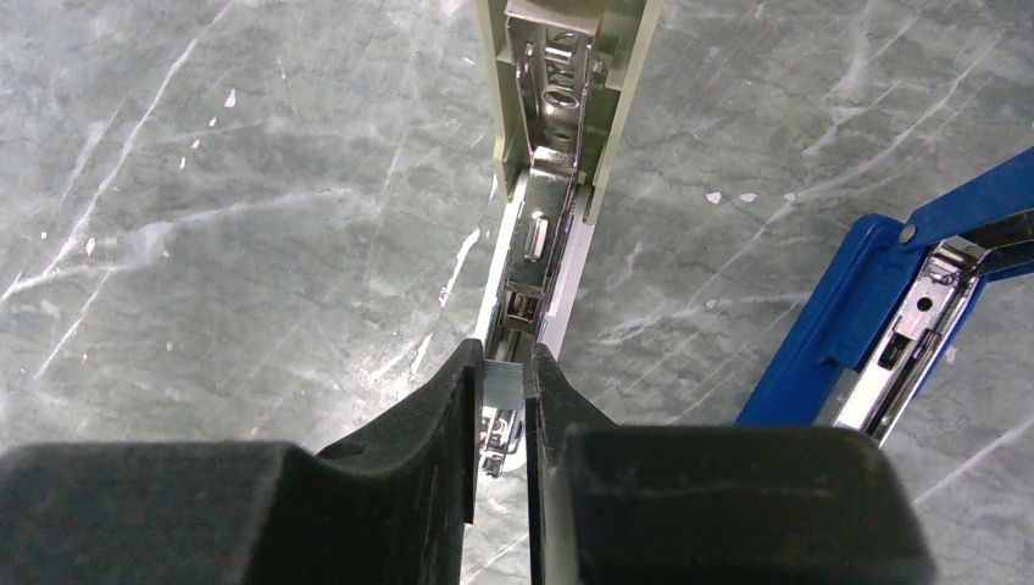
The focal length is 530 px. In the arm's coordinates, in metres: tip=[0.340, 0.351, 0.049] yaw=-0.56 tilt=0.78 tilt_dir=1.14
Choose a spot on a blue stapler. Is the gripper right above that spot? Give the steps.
Blue stapler: at (910, 273)
Spot straight below the gripper: (509, 352)
Gap right in the picture ≈ 0.111 m
Gap up in the picture ≈ 0.024 m
Picture right, in the arm's axes = (cos(yaw), sin(yaw)) = (cos(-0.56), sin(-0.56)) = (0.847, -0.531)
Picture up, in the arm's axes = (-sin(yaw), cos(yaw)) = (0.531, 0.847)
Move = gap right × picture right + gap up × picture up = 0.111 × (0.847, -0.531) + 0.024 × (0.531, 0.847) = (0.107, -0.039) m
Goal = tip + move = (0.340, 0.351) + (0.107, -0.039) = (0.447, 0.312) m
Length of the move = √(0.107² + (-0.039)²) = 0.114 m
Lined up (within 0.02 m)? 0.114 ≥ 0.02, so no
